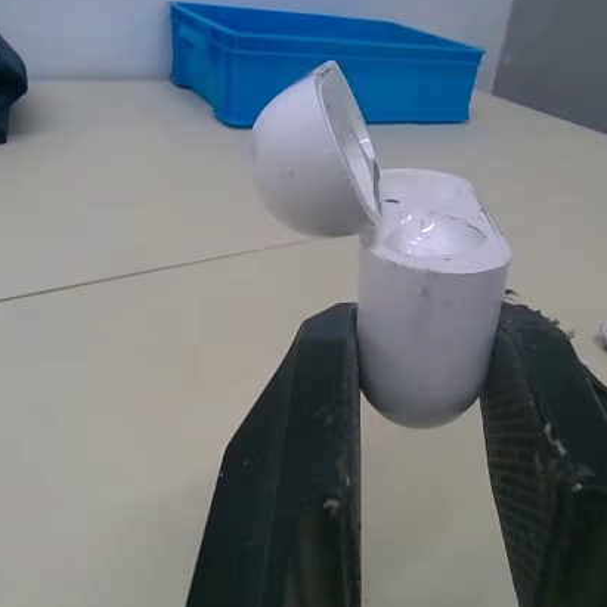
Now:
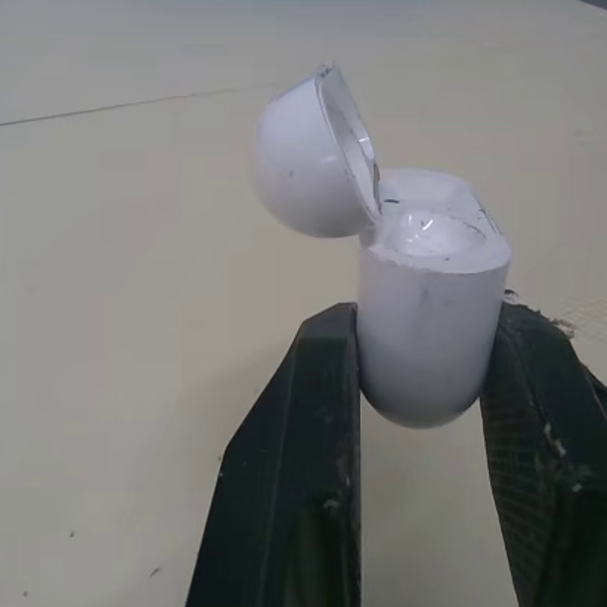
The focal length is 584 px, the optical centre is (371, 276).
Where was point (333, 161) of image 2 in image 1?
moved
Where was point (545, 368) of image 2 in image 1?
on the gripper
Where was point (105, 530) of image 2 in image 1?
out of view
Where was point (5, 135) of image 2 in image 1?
[93, 292]
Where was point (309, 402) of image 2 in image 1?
on the gripper
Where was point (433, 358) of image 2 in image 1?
moved
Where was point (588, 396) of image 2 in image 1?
on the gripper
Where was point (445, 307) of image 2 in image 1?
moved
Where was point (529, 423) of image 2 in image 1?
on the gripper
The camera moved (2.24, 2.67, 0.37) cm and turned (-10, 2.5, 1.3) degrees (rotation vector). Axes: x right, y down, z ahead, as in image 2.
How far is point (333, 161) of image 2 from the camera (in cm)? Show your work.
In image 1: it moved, so can't triangulate
Depth by eye: about 7.2 cm
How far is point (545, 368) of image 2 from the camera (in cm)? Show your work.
In image 1: it moves with the camera, so can't triangulate
Depth by eye: about 7.2 cm
